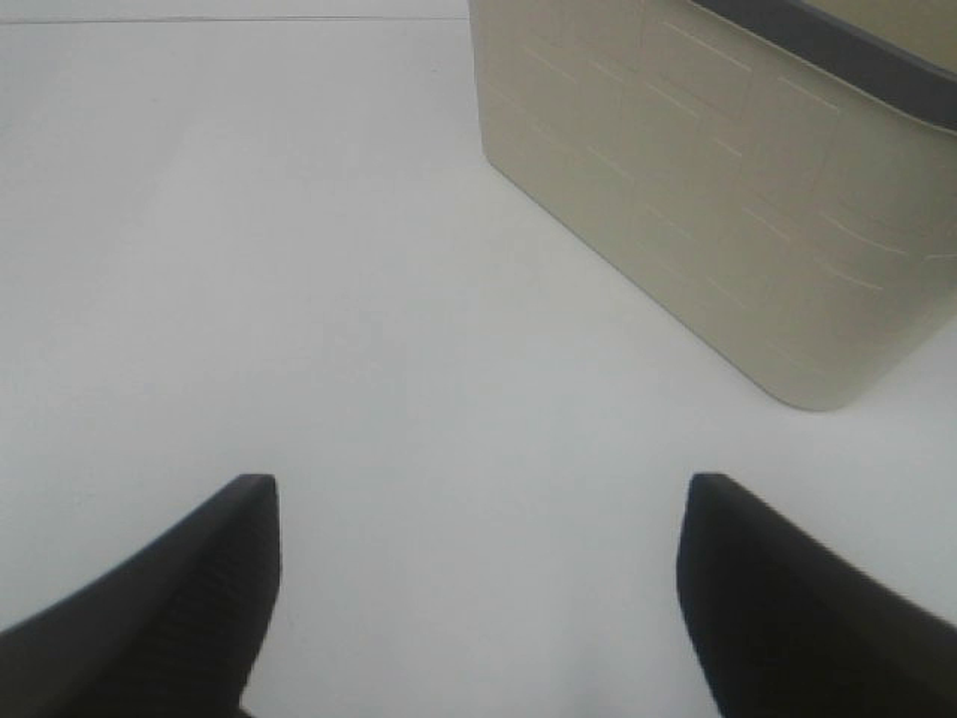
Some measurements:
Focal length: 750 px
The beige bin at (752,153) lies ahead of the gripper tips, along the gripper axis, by 24 centimeters.
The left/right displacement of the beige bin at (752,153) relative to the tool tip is 13 centimeters right.
